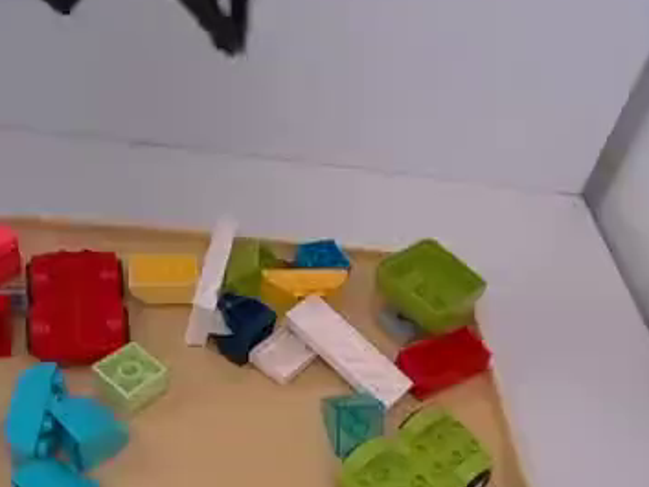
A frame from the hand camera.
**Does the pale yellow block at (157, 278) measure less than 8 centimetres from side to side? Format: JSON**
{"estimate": true}

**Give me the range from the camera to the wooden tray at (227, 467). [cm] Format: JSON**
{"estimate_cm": 44.0}

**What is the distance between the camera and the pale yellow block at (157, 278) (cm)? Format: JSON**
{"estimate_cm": 50.5}

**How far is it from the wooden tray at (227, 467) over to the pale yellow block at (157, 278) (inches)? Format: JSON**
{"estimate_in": 5.9}

